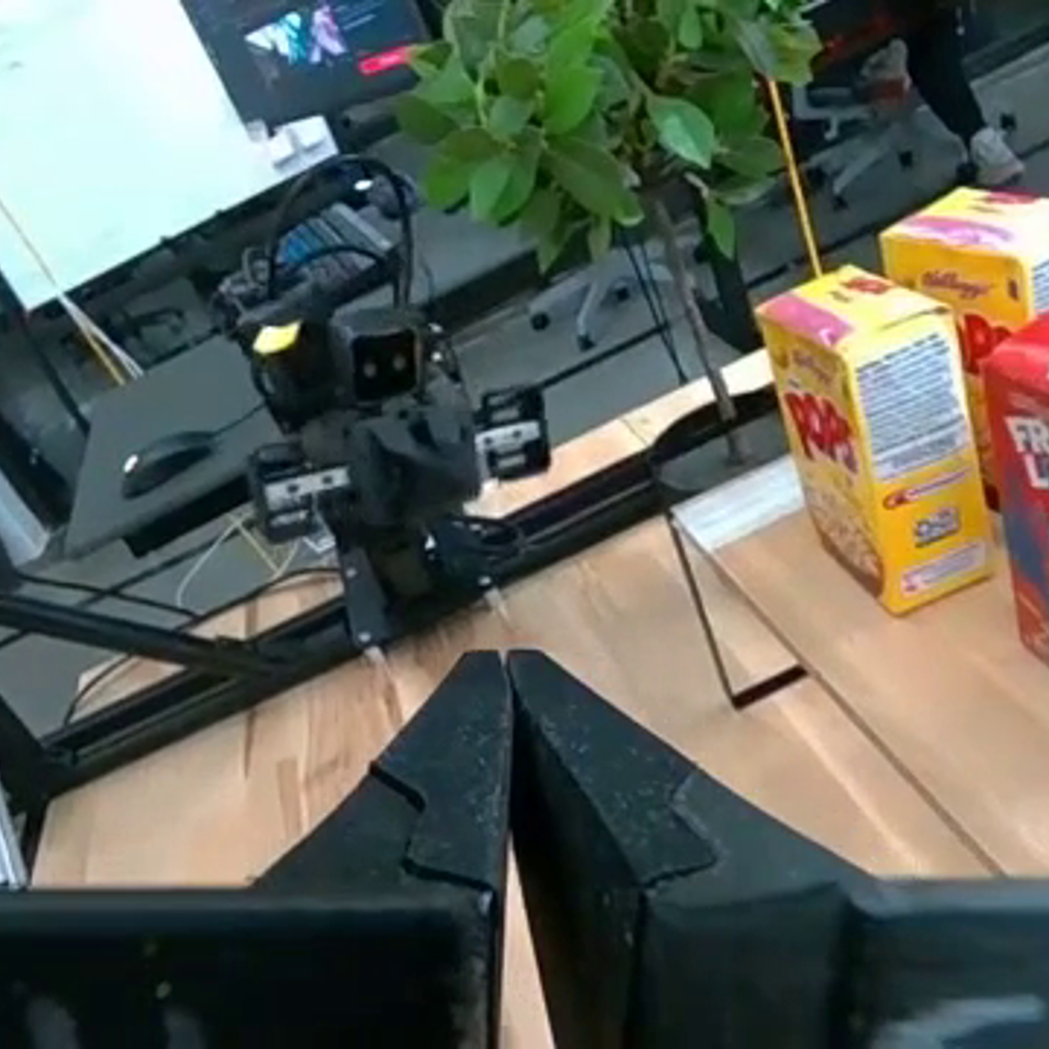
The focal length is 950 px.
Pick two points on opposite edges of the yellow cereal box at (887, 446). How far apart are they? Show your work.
True size ≈ 13.6 cm
Edge pixels: (843, 268), (926, 602)
Apparent size = sqrt((926 - 843)^2 + (602 - 268)^2) = 344 px
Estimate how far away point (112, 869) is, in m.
0.695
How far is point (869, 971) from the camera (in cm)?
3.5
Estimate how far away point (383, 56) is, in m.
1.082
